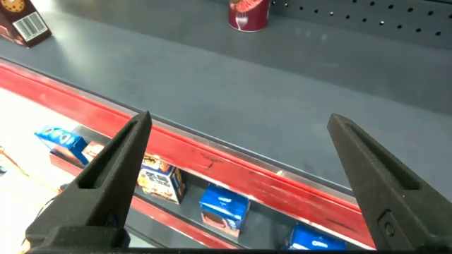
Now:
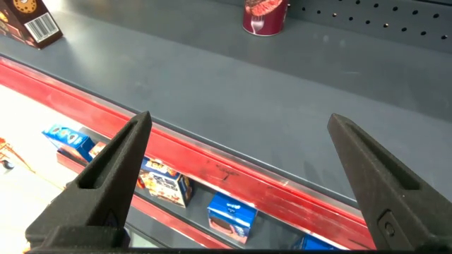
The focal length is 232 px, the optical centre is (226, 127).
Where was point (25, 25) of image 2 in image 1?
[14, 24]
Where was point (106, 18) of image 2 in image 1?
[95, 17]
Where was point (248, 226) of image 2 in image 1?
[239, 219]
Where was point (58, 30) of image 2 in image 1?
[47, 29]
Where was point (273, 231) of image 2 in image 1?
[263, 223]
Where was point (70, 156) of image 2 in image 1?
[63, 156]
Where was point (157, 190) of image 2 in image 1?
[150, 187]
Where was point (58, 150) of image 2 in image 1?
[51, 151]
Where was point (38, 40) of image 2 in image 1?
[27, 39]
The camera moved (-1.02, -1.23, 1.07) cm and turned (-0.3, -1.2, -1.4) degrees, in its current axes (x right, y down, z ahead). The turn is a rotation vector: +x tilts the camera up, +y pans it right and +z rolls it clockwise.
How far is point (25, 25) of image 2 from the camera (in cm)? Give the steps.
Match in image 1: (14, 24)
Lens distortion: small
Corrected for the turn = (14, 24) rotated by (0.3, 1.2, 1.4) degrees = (25, 19)
Shift in y = 19 − 25 = -6 px, too small to triangulate
Estimated depth ≈ 31.9 cm
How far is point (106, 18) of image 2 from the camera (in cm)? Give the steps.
Match in image 1: (95, 17)
Lens distortion: small
Corrected for the turn = (95, 17) rotated by (0.3, 1.2, 1.4) degrees = (104, 14)
Shift in y = 14 − 18 = -4 px, too small to triangulate
Estimated depth ≈ 39.0 cm
